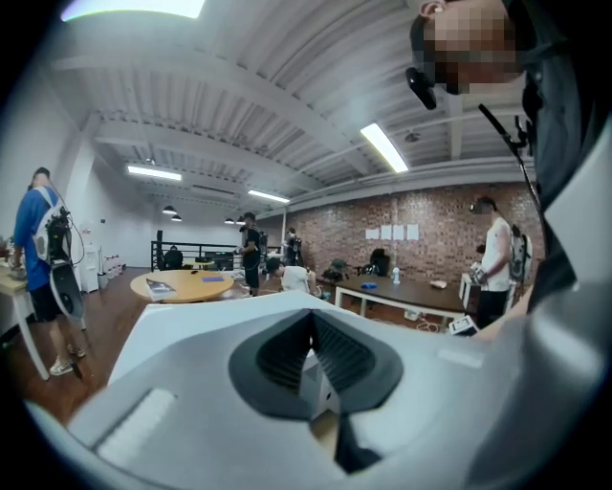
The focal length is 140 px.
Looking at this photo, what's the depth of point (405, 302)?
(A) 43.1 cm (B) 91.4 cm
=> (B)
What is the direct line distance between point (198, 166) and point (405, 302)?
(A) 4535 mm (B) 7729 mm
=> (A)
